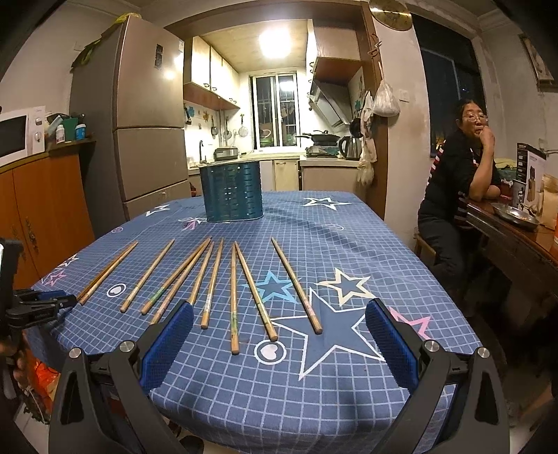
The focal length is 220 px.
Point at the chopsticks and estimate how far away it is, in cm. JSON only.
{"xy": [213, 278], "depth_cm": 27.6}
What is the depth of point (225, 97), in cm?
233.0
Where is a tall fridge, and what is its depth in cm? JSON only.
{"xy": [146, 115], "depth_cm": 81.4}
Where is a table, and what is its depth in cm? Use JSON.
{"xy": [349, 391], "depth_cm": 12.3}
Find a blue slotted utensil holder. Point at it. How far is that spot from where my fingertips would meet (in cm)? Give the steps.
Where the fingertips would meet: at (279, 297), depth: about 12.9 cm
Blue slotted utensil holder: at (232, 190), depth: about 48.4 cm
Forward = object depth - fingertip depth = 48.4 - 12.9 = 35.5 cm
Right of the fingertips: about -10.7 cm
Down from the fingertips: about -14.6 cm
Distance = sqrt(forward^2 + right^2 + down^2) = sqrt(35.5^2 + (-10.7)^2 + (-14.6)^2) = 39.8 cm
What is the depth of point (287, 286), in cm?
25.7
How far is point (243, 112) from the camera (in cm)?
306.7
